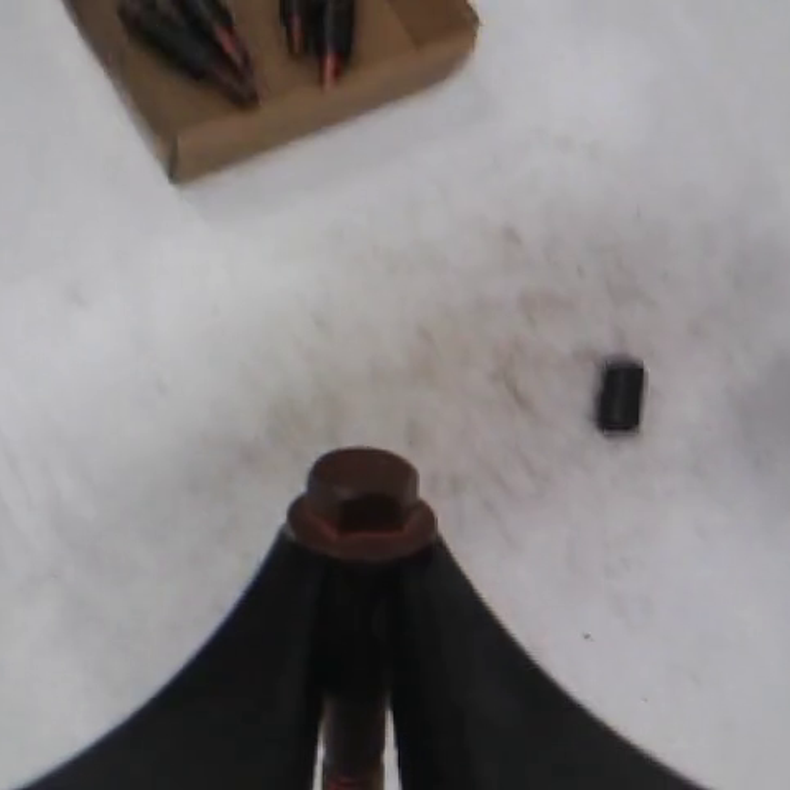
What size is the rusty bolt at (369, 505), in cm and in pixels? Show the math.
Actual size ~ 1.7 cm
Edge pixels: (293, 505), (425, 505)
Size in the image = 425 - 293 = 132 px
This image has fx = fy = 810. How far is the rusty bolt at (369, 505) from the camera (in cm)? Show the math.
Depth = focal length * actual size / size in the image = 810 * 1.7 / 132 = 10.4 cm
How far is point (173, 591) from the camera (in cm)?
33.2
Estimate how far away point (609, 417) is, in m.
0.39
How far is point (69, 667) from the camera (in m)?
0.32
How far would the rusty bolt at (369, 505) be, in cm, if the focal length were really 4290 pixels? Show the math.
Depth = focal length * actual size / size in the image = 4290 * 1.7 / 132 = 55.2 cm
